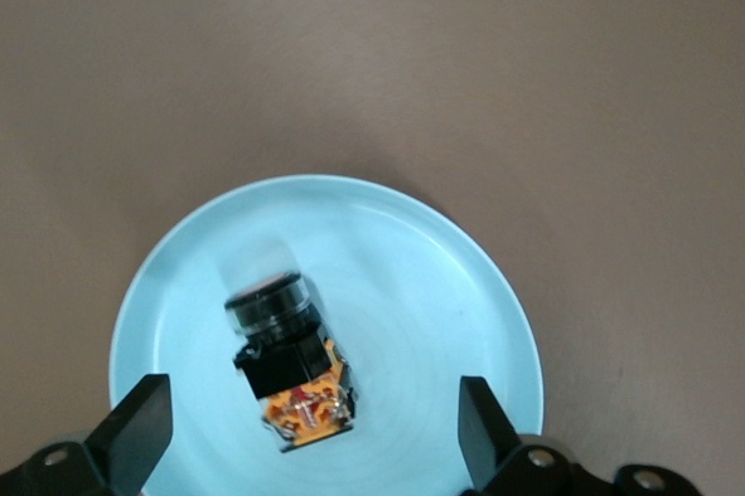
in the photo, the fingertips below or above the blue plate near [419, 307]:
below
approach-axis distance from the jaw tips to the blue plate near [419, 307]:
0.048 m
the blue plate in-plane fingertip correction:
0.042 m right, 0.020 m up
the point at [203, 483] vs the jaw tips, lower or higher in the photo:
lower
